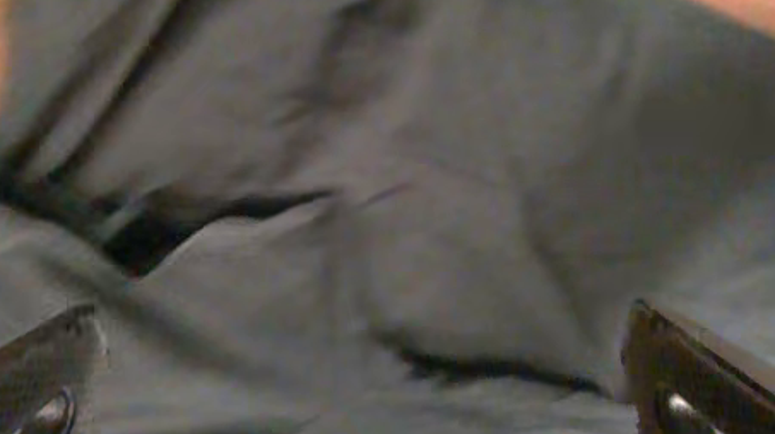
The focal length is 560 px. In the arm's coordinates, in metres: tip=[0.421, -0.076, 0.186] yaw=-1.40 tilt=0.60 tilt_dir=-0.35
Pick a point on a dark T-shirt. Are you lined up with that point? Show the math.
Dark T-shirt: at (385, 171)
Spot straight below the gripper: (244, 225)
Offset right in the picture ~ 0.076 m
Offset up in the picture ~ 0.027 m
Picture right, in the arm's axes = (cos(yaw), sin(yaw)) = (cos(-1.40), sin(-1.40)) = (0.170, -0.985)
Picture up, in the arm's axes = (-sin(yaw), cos(yaw)) = (0.985, 0.170)
Move = offset right * picture right + offset up * picture up = 0.076 * (0.170, -0.985) + 0.027 * (0.985, 0.170) = (0.040, -0.070) m
Goal = tip + move = (0.421, -0.076) + (0.040, -0.070) = (0.461, -0.146) m
Length of the move = sqrt(0.040**2 + (-0.070)**2) = 0.081 m
Lined up (within 0.02 m)? 0.081 >= 0.02, so no
